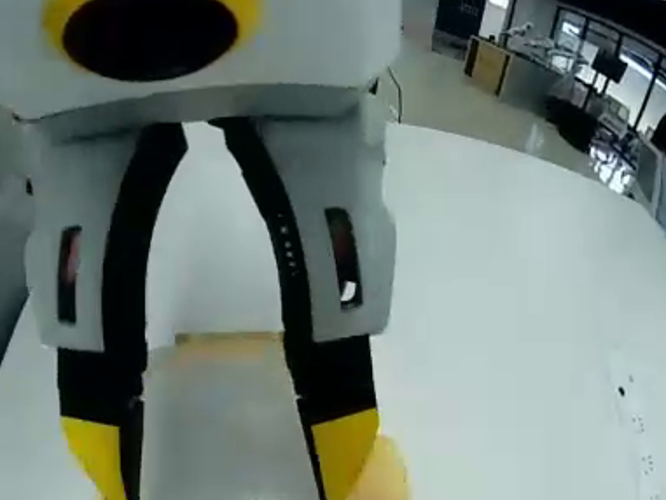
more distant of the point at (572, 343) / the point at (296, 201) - The point at (572, 343)
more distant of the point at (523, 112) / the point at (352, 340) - The point at (523, 112)
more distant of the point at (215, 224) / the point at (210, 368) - The point at (215, 224)
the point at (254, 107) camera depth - 7.8cm
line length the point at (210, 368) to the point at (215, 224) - 16.2cm
